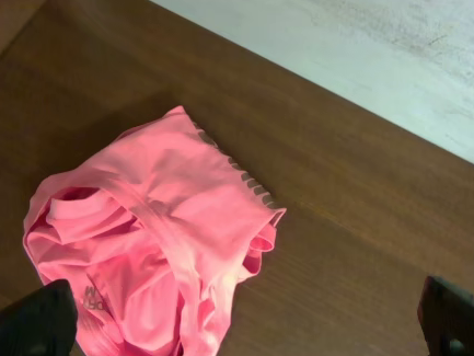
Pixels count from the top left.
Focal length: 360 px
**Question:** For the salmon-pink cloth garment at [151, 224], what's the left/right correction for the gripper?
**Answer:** 88mm left

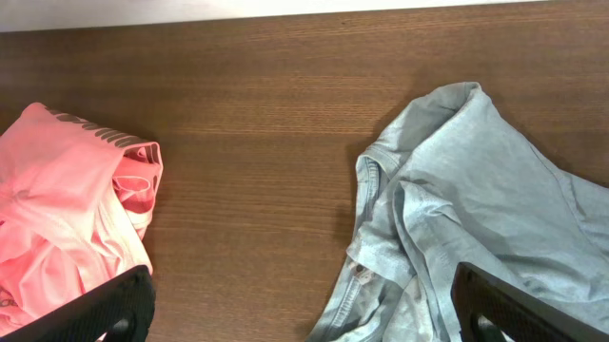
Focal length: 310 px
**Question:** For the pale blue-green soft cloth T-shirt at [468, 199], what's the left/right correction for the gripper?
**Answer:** 151mm right

